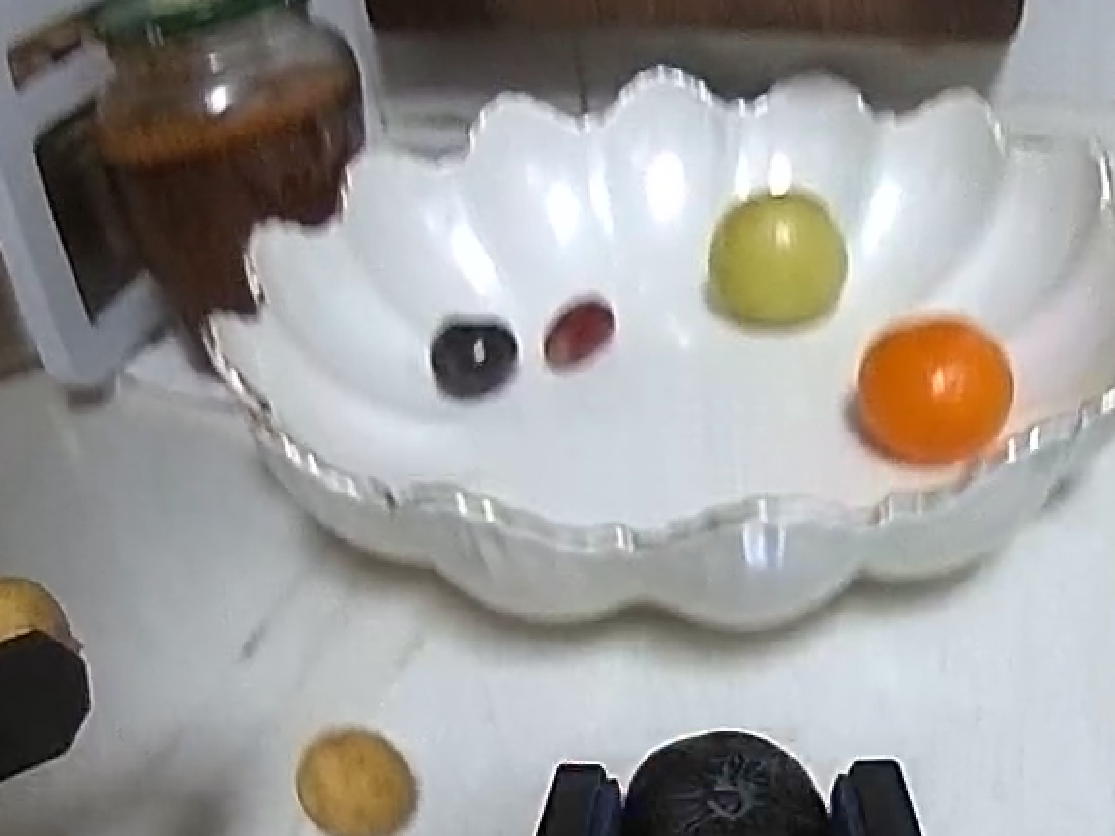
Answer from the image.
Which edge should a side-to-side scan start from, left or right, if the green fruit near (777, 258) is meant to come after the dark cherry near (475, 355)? Left.
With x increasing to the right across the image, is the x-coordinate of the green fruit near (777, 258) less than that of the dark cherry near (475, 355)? No.
